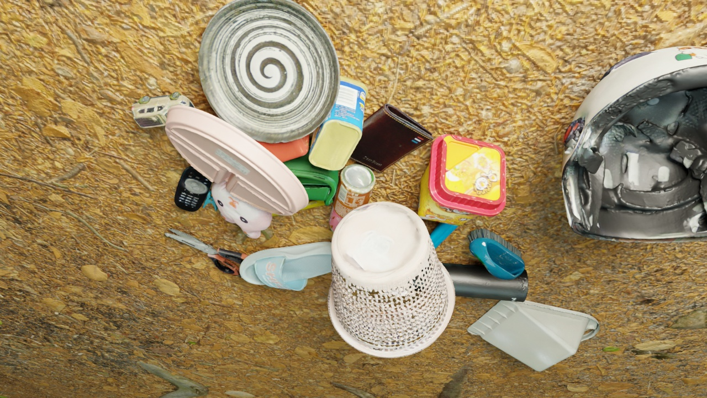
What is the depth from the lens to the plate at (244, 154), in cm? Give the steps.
Opposite edges: (167, 115), (304, 207)
Physical span across the view ≈ 23.2 cm
Apparent span = √((304 - 167)² + (207 - 115)²) = 165 px
Focal length ≈ 510 px
Depth = focal length · physical span / apparent span = 510 · 23.2 / 165 = 71.7 cm
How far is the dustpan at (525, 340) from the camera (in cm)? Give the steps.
Opposite edges: (468, 331), (598, 323)
Physical span across the view ≈ 32.4 cm
Apparent span = √((598 - 468)² + (331 - 323)²) = 130 px
Depth = focal length · physical span / apparent span = 510 · 32.4 / 130 = 127.1 cm
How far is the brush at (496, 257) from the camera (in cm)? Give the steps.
Opposite edges: (469, 234), (521, 273)
Physical span across the view ≈ 12.2 cm
Apparent span = √((521 - 469)² + (273 - 234)²) = 65 px
Depth = focal length · physical span / apparent span = 510 · 12.2 / 65 = 95.7 cm
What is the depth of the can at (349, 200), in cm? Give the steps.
Opposite edges: (349, 164), (333, 230)
Physical span across the view ≈ 11.3 cm
Apparent span = √((349 - 333)² + (230 - 164)²) = 68 px
Depth = focal length · physical span / apparent span = 510 · 11.3 / 68 = 84.8 cm
